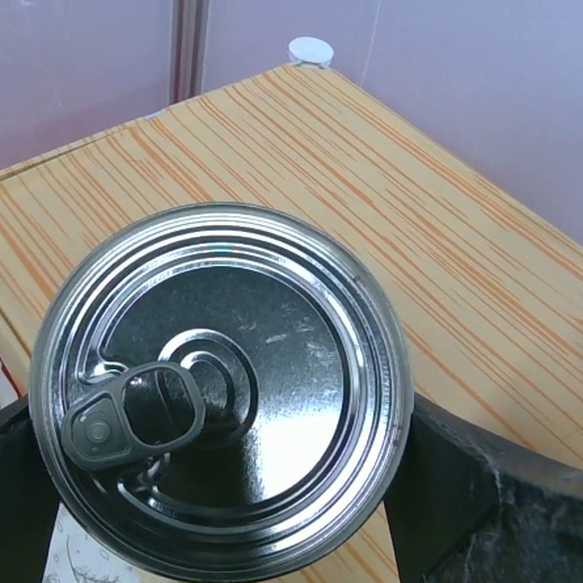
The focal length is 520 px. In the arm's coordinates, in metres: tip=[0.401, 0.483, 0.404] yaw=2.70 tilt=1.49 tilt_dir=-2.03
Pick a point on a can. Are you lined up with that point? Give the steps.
Can: pixel (223, 387)
Spot straight below the gripper: (223, 384)
Error right in the picture ≈ -0.004 m
Error up in the picture ≈ -0.021 m
Picture right, in the arm's axes = (cos(yaw), sin(yaw)) = (cos(2.70), sin(2.70)) = (-0.904, 0.427)
Picture up, in the arm's axes = (-sin(yaw), cos(yaw)) = (-0.427, -0.904)
Move = error right × picture right + error up × picture up = -0.004 × (-0.904, 0.427) + (-0.021) × (-0.427, -0.904) = (0.013, 0.017) m
Goal = tip + move = (0.401, 0.483) + (0.013, 0.017) = (0.414, 0.500) m
Distance to move = √(0.013² + 0.017²) = 0.021 m
Lined up (within 0.02 m)? 0.021 ≥ 0.02, so no
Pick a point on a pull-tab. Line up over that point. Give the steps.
Pull-tab: pixel (100, 439)
Spot straight below the gripper: (223, 384)
Error right in the picture ≈ -0.028 m
Error up in the picture ≈ -0.033 m
Picture right, in the arm's axes = (cos(yaw), sin(yaw)) = (cos(2.70), sin(2.70)) = (-0.904, 0.427)
Picture up, in the arm's axes = (-sin(yaw), cos(yaw)) = (-0.427, -0.904)
Move = error right × picture right + error up × picture up = -0.028 × (-0.904, 0.427) + (-0.033) × (-0.427, -0.904) = (0.039, 0.018) m
Goal = tip + move = (0.401, 0.483) + (0.039, 0.018) = (0.440, 0.501) m
Distance to move = √(0.039² + 0.018²) = 0.043 m
Already lined up (within 0.02 m)? 0.043 ≥ 0.02, so no
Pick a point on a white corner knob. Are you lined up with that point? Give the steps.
White corner knob: pixel (313, 51)
Spot straight below the gripper: (223, 384)
Error right in the picture ≈ 0.077 m
Error up in the picture ≈ 0.328 m
Picture right, in the arm's axes = (cos(yaw), sin(yaw)) = (cos(2.70), sin(2.70)) = (-0.904, 0.427)
Picture up, in the arm's axes = (-sin(yaw), cos(yaw)) = (-0.427, -0.904)
Move = error right × picture right + error up × picture up = 0.077 × (-0.904, 0.427) + 0.328 × (-0.427, -0.904) = (-0.210, -0.264) m
Goal = tip + move = (0.401, 0.483) + (-0.210, -0.264) = (0.191, 0.219) m
Distance to move = √((-0.210)² + (-0.264)²) = 0.337 m
Lined up (within 0.02 m)? 0.337 ≥ 0.02, so no
